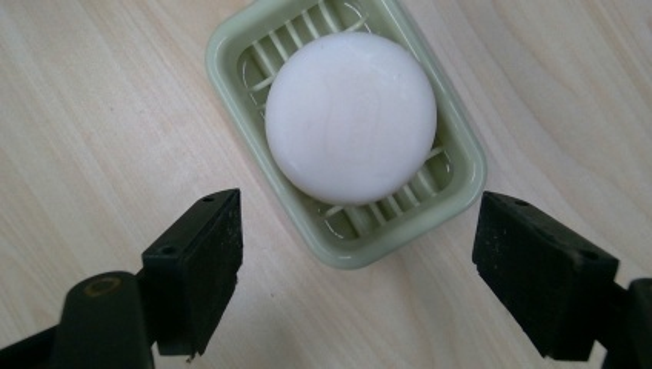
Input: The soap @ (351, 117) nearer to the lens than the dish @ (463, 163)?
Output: Yes.
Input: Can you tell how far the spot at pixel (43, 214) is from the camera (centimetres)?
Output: About 18.6 centimetres from the camera.
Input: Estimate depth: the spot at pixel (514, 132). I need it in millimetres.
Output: I'd estimate 172 millimetres.
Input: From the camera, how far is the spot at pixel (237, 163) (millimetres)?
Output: The spot at pixel (237, 163) sits about 179 millimetres away.
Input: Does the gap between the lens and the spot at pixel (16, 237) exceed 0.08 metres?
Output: Yes.
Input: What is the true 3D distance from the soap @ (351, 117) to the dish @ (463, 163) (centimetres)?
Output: 5.7 centimetres
